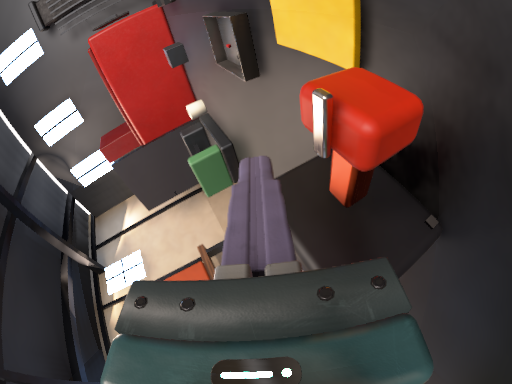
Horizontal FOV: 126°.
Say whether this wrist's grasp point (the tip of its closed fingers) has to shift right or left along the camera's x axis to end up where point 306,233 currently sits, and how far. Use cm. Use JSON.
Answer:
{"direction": "right", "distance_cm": 4.1}

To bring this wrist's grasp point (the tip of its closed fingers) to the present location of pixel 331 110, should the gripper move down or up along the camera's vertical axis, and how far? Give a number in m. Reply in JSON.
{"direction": "up", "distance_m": 0.019}

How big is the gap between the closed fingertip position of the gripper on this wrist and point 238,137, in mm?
626

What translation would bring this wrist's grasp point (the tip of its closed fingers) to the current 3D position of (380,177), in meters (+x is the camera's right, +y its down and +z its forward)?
(0.122, 0.004, 0.039)

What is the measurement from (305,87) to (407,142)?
0.063 m

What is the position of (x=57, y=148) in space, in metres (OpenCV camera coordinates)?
(-4.020, -0.881, 3.460)

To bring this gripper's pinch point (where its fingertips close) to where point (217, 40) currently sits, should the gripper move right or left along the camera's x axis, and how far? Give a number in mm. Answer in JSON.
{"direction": "left", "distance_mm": 83}

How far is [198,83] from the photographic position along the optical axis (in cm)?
94.8

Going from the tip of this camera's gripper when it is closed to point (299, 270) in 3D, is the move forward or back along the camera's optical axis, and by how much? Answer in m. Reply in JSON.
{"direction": "back", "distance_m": 0.094}

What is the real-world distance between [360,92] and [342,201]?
8.4cm

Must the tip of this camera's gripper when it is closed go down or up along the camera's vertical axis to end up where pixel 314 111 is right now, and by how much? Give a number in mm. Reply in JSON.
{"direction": "up", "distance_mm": 20}

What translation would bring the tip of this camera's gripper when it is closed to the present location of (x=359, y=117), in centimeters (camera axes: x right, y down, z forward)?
(4.4, -1.4, -7.8)

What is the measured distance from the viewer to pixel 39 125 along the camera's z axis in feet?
9.644

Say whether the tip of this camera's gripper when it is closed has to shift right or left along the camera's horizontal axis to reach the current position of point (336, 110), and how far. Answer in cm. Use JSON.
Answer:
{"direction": "right", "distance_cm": 3.7}

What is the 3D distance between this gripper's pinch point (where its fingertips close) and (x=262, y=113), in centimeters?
32.7

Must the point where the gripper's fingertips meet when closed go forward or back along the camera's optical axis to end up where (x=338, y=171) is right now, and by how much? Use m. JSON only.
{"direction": "back", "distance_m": 0.020}

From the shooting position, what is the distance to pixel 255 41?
31.8 cm

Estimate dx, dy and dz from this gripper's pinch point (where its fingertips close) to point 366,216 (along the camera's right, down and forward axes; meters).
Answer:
(0.095, 0.039, 0.018)

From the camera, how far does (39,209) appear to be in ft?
10.420

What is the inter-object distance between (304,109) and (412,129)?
0.060 meters
